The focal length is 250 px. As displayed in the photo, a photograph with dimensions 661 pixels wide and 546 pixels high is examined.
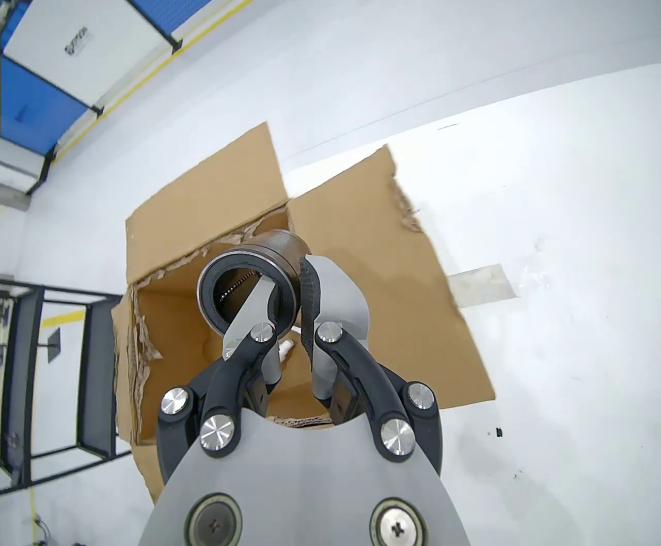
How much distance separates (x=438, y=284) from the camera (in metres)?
0.20

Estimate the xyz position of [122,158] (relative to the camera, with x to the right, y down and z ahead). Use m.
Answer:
(-1.807, -1.028, 2.304)

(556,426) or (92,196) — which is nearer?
(556,426)

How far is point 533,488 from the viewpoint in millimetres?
252

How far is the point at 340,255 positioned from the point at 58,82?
407.3 centimetres

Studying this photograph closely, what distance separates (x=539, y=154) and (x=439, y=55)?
4.070 feet

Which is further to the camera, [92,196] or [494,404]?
[92,196]

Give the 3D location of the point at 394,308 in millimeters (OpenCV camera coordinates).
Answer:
(68, 36, 210)

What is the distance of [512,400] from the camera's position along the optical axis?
0.926 feet

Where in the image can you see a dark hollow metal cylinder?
(273, 242)

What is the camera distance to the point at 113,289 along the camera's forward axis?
188.4 cm

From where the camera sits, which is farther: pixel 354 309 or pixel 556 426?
pixel 556 426

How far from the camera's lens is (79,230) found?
7.758 ft

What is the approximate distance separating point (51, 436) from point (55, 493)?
44.3cm

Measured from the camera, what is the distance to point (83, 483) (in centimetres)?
161.3

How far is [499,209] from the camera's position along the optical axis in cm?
32.9

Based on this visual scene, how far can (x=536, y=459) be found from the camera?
0.26m

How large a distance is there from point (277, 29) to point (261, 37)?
0.472 ft
